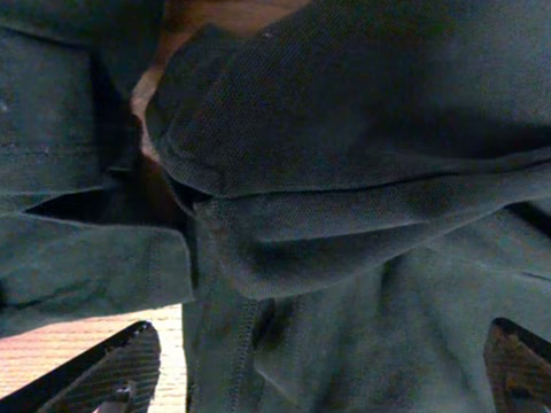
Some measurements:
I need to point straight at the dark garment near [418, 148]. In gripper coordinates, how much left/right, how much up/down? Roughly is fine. 3 centimeters right; 4 centimeters up
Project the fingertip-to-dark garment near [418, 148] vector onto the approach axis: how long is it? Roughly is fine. 5 centimeters
